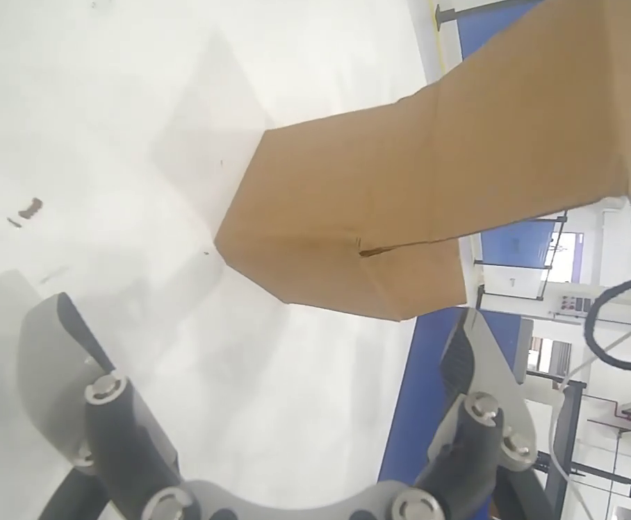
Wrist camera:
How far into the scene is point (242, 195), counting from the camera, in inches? 7.0 inches.
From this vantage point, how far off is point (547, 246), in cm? 458.7 centimeters.
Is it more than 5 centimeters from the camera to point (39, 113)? Yes.
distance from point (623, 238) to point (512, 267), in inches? 77.4 inches.
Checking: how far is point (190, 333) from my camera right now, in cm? 16.0 centimeters.
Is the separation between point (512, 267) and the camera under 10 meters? Yes.
